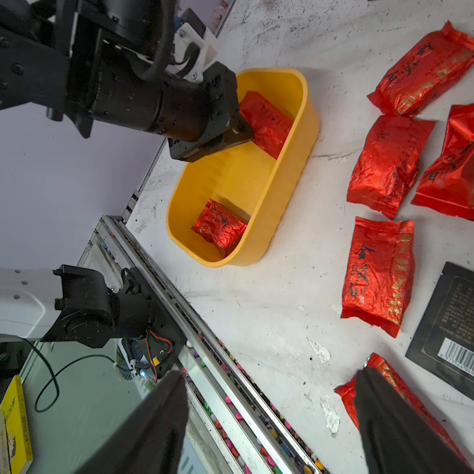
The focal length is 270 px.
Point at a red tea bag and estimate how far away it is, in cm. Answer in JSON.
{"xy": [377, 288], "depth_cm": 24.4}
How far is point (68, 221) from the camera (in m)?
0.60
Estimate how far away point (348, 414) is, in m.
0.25
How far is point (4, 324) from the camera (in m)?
0.29
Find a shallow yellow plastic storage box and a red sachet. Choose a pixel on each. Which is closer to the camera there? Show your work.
Shallow yellow plastic storage box: pixel (251, 181), depth ~ 39.5 cm
Red sachet: pixel (432, 66), depth ~ 26.6 cm
Comparison: 26.6 < 39.5
Closer: red sachet
